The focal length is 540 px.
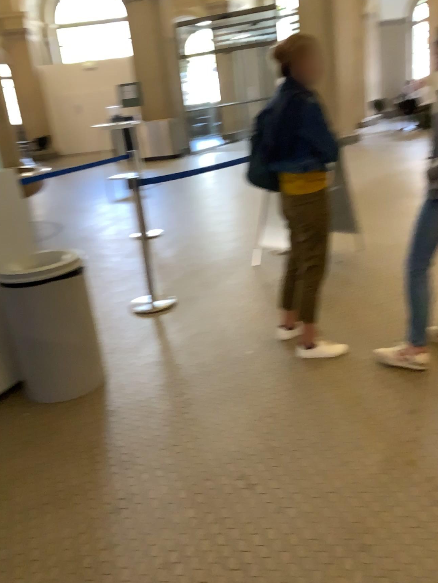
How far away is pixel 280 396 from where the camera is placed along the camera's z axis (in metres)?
2.68

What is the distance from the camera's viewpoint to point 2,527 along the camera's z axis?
2048 mm

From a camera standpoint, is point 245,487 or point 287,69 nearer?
point 245,487

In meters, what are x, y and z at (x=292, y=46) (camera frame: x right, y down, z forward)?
(0.35, -1.17, 2.54)

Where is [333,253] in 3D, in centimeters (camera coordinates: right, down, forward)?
(100, -34, 473)

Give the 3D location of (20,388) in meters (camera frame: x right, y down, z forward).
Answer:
(-1.12, 0.55, 3.06)

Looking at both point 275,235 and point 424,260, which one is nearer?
point 424,260

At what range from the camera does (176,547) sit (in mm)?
1854

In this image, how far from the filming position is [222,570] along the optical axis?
5.72 ft

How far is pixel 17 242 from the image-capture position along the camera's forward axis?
3.06m

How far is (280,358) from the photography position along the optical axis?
304 centimetres

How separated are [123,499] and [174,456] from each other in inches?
11.7

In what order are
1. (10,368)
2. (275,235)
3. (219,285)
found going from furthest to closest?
(275,235)
(219,285)
(10,368)

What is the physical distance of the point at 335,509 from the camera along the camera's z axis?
1.94 meters

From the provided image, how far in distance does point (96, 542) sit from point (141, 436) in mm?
617

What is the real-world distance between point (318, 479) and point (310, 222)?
131 cm

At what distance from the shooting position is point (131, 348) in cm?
341

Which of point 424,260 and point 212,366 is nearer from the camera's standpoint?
point 424,260

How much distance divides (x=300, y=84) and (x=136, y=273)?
258cm

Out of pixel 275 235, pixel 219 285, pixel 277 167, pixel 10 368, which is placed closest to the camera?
pixel 277 167

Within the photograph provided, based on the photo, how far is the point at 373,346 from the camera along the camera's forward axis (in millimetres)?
3063

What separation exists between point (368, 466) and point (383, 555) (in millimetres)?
427

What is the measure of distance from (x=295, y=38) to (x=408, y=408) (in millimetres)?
1818
